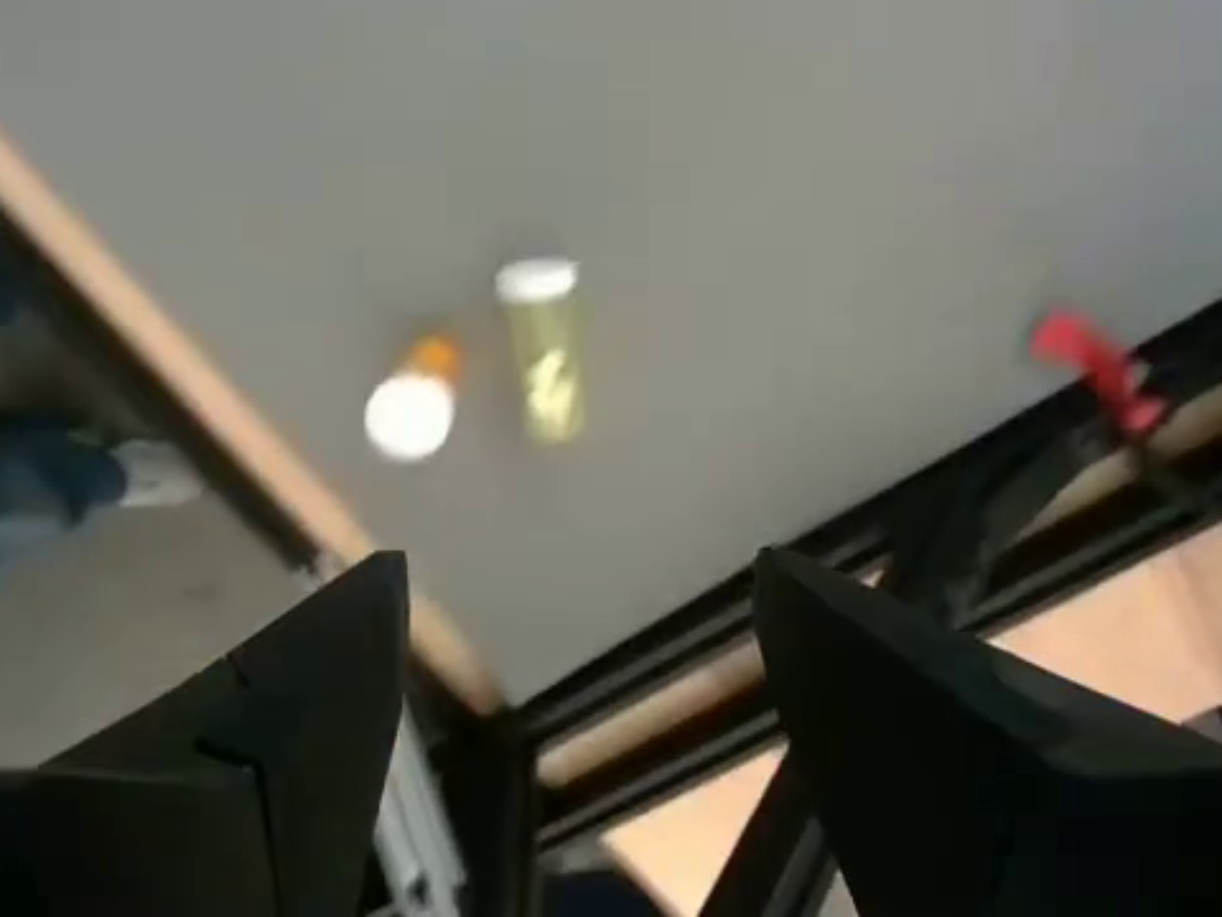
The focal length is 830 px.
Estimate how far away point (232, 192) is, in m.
0.289
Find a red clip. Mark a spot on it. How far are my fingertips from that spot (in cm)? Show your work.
Where the fingertips would meet: at (600, 597), depth ≈ 10.9 cm
Red clip: at (1067, 342), depth ≈ 29.1 cm
Forward = object depth - fingertip depth = 29.1 - 10.9 = 18.2 cm
Right of the fingertips ≈ 18.4 cm
Down from the fingertips ≈ -5.9 cm
Straight-line distance = √(forward² + right² + down²) = √(18.2² + 18.4² + (-5.9)²) = 26.5 cm
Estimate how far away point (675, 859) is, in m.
0.399
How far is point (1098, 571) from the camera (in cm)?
31.3
